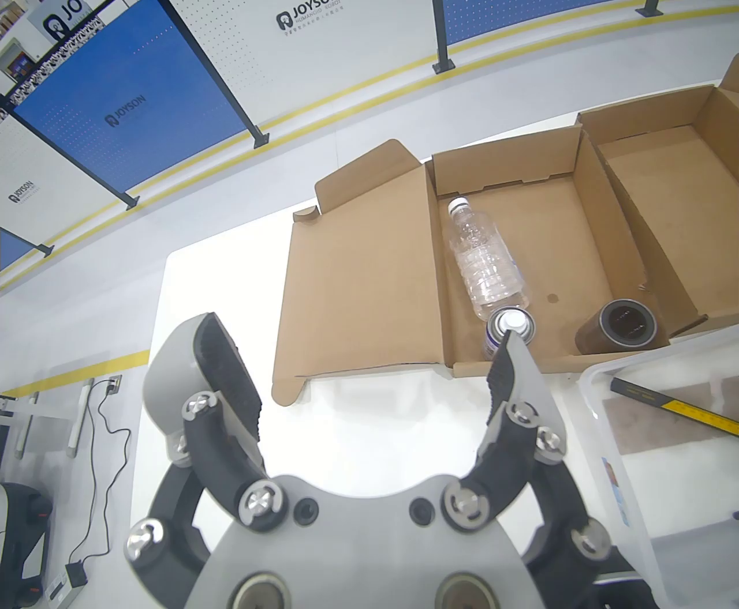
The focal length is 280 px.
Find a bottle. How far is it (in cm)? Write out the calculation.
Position in the image: (491, 275)
Edges: (458, 264), (506, 247)
Span in the image = sqrt((506 - 458)^2 + (264 - 247)^2) = 51 px
Actual span ≈ 6.1 cm
Distance from the camera = focal length * actual span / span in the image = 280 * 6.1 / 51 = 33.5 cm
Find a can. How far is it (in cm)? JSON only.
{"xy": [624, 324], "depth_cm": 27.1}
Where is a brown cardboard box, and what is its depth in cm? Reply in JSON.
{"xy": [376, 292], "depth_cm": 38.6}
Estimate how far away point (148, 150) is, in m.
2.199
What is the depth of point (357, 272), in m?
0.416
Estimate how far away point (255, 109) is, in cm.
204.6
